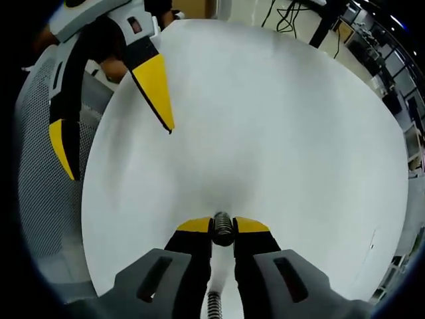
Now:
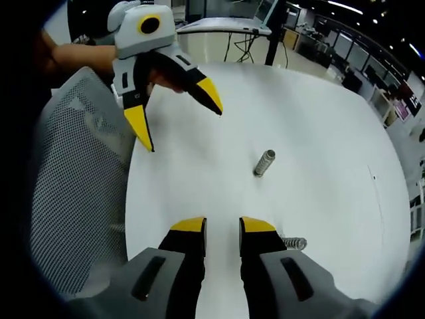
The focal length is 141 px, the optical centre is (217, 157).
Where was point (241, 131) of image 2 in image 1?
[227, 143]
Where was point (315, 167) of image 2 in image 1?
[313, 231]
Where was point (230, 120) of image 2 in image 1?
[218, 118]
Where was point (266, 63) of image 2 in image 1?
[311, 43]
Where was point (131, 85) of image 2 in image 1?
moved
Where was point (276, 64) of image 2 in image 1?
[322, 49]
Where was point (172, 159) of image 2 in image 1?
[121, 164]
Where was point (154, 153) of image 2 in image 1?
[108, 148]
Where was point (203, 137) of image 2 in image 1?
[165, 140]
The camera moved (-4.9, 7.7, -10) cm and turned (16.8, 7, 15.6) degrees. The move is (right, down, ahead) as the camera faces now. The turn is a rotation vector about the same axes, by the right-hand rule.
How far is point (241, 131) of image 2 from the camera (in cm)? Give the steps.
Match in image 1: (227, 143)
Lens distortion: small
Corrected for the turn = (227, 143) rotated by (-16.8, -7, -15.6) degrees = (211, 184)
Disparity in y = 184 - 131 = 53 px
Pixels from centre = 184 - 157 = 27 px
Depth = (focal length * move down - pixels from centre * move ahead) / disparity = (141 * 7.7 - 27 * (-10)) / 53 = (1085.7 - (-270)) / 53 = 1355.7 / 53 = 25.6 cm
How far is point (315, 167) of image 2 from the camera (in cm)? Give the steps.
Match in image 1: (313, 231)
Lens distortion: too large to triangulate
Depth ≈ 21.8 cm
